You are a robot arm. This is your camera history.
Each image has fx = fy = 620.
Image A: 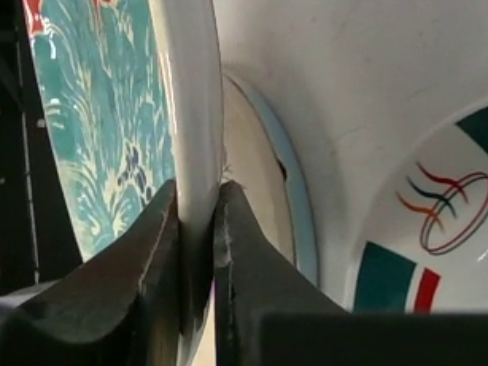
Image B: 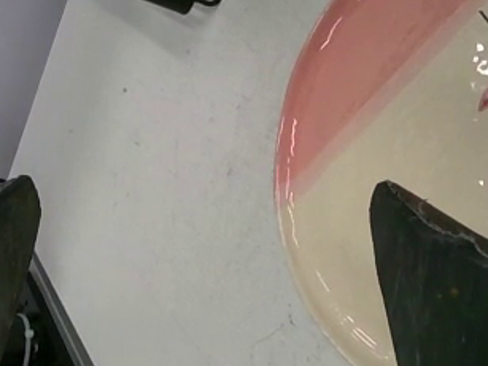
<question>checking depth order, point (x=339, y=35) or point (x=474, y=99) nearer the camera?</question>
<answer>In the comparison between point (x=339, y=35) and point (x=474, y=99), the closer to the camera is point (x=474, y=99).</answer>
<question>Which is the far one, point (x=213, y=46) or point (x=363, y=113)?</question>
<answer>Of point (x=213, y=46) and point (x=363, y=113), the camera is farther from point (x=213, y=46).</answer>
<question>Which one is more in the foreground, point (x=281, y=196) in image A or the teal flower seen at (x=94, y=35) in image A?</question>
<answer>Of point (x=281, y=196) in image A and the teal flower seen at (x=94, y=35) in image A, the shallower in depth is the teal flower seen at (x=94, y=35) in image A.</answer>
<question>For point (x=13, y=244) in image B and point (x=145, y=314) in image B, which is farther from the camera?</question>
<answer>Out of point (x=13, y=244) in image B and point (x=145, y=314) in image B, the one further from the camera is point (x=145, y=314) in image B.</answer>
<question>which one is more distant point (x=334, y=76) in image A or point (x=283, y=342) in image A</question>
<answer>Depth comparison of point (x=334, y=76) in image A and point (x=283, y=342) in image A: the farther is point (x=334, y=76) in image A.</answer>
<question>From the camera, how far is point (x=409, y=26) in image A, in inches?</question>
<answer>Point (x=409, y=26) in image A is at a depth of 9.4 in.</answer>
